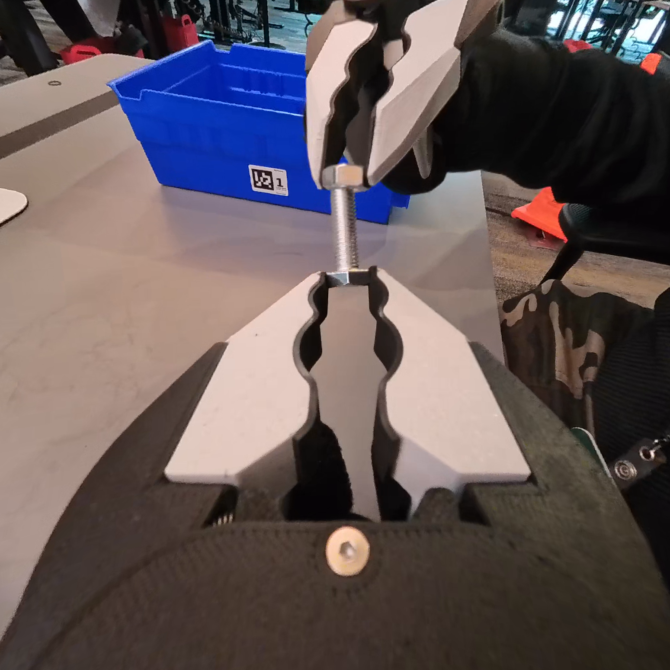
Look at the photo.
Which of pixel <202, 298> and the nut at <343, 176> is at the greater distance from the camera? pixel <202, 298>
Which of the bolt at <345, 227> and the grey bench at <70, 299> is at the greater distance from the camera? grey bench
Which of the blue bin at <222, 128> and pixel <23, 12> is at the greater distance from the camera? pixel <23, 12>
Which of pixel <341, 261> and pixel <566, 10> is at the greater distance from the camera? pixel <566, 10>
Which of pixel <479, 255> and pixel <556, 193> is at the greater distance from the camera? pixel <479, 255>
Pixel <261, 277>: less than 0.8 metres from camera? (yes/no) Yes
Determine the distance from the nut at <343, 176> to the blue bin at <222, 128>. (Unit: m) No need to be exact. 0.27
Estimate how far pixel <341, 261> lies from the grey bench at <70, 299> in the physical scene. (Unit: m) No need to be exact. 0.27
